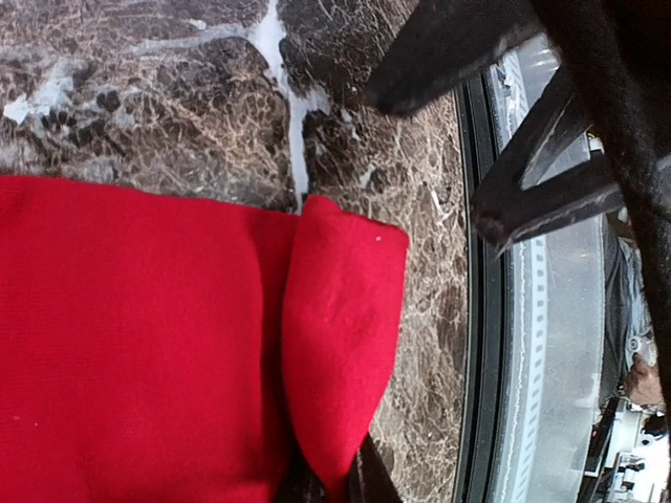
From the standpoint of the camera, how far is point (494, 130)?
20.5 cm

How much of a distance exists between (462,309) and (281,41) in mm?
134

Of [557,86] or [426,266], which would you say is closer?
[557,86]

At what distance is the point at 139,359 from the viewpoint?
6.2 cm

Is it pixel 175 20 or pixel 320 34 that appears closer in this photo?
pixel 175 20

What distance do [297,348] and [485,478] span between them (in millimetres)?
187

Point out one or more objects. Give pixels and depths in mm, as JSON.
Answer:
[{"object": "socks", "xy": [137, 347], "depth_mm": 62}]

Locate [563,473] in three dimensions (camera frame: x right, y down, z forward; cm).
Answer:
(28.6, 26.6, 31.3)

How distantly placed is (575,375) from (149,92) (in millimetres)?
430

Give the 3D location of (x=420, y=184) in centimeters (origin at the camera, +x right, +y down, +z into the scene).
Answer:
(3.9, -2.8, 14.3)

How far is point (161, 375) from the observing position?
0.212 ft

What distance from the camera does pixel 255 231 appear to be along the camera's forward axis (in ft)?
0.277

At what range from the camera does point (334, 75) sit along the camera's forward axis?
0.116m

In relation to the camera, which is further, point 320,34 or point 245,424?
point 320,34

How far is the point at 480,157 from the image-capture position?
0.183 meters

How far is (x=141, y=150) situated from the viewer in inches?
2.92

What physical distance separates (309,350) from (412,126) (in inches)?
4.27

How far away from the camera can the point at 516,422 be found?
7.60 inches
